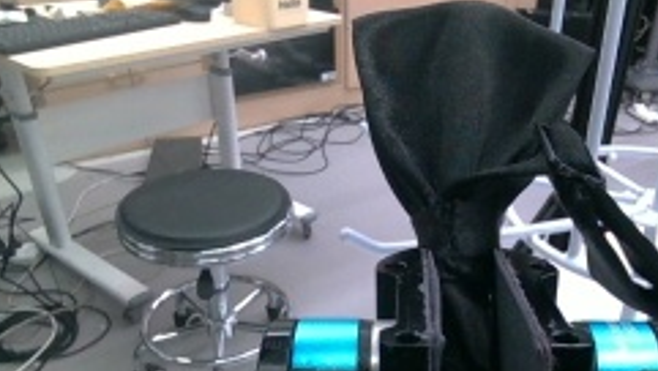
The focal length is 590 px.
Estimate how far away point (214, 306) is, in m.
1.223
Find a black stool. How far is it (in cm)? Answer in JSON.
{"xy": [200, 216], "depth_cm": 104.9}
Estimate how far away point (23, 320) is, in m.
1.404
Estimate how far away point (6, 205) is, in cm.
188.0
